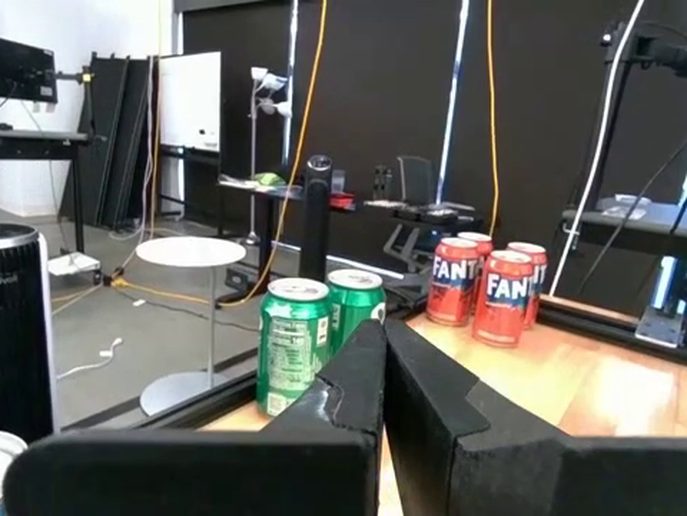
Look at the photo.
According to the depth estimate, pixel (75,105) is 3.93 metres from the camera.
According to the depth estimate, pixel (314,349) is 0.40 metres from the camera.
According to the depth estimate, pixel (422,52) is 2.98 metres from the camera.
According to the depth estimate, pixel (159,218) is 4.61 metres from the camera.
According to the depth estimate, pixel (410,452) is 0.08 metres from the camera.
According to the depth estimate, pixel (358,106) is 3.29 metres from the camera.
